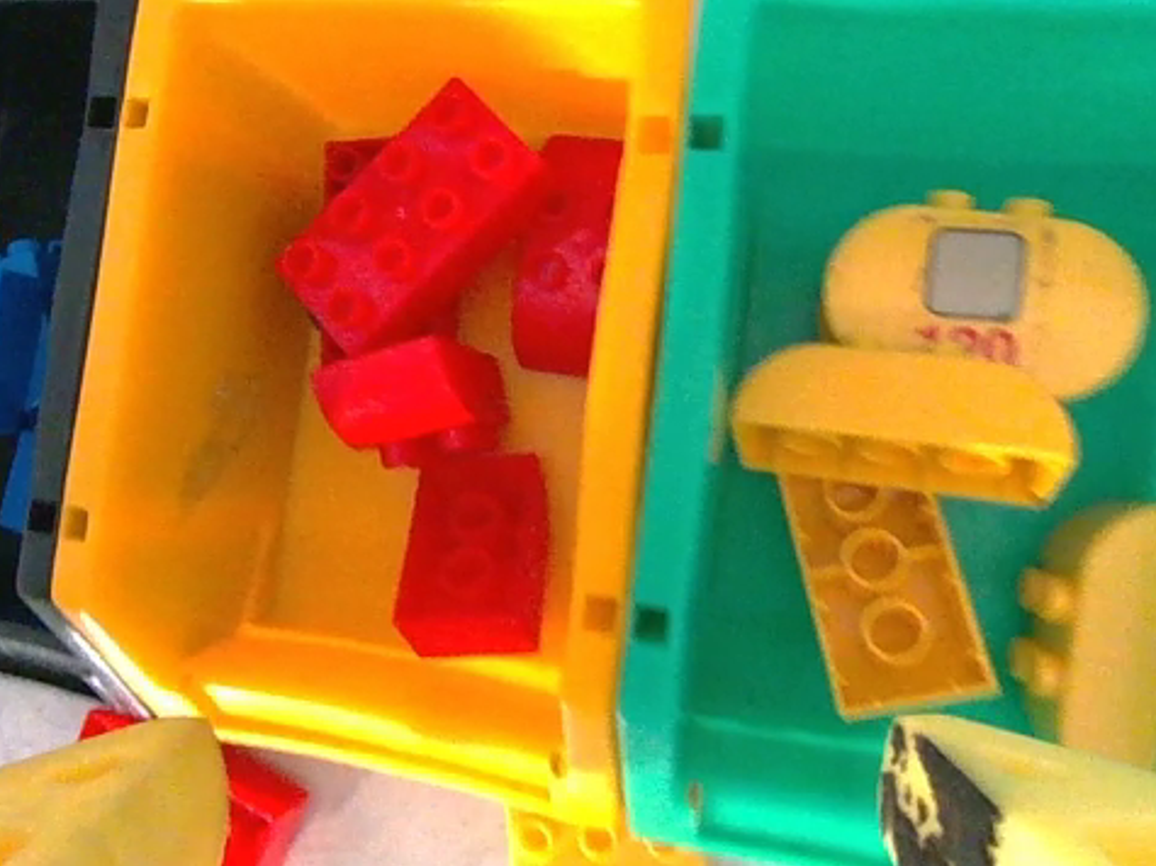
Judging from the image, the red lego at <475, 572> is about 2 inches long.
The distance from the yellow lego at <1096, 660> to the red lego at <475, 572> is 5 inches.
